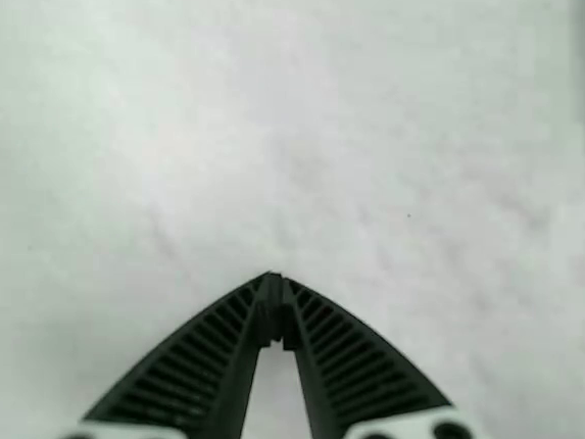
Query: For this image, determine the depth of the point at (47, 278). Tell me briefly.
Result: Somewhere near 12.9 centimetres.
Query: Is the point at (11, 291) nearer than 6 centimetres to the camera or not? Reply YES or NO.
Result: NO
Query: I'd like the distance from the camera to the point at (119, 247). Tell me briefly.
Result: Close to 12.6 centimetres.
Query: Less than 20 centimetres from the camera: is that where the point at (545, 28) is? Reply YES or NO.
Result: YES
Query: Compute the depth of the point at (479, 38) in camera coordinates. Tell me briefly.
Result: 11.1 centimetres from the camera.
